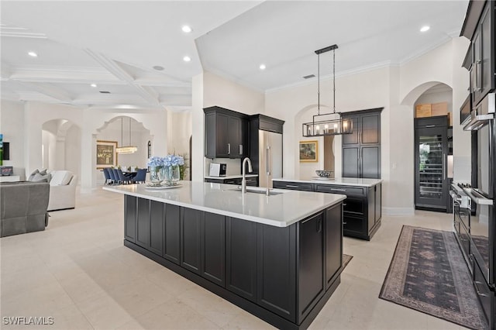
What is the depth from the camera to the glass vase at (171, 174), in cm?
322.7
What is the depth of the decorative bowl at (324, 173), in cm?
437.9
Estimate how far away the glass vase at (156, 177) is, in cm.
318.9
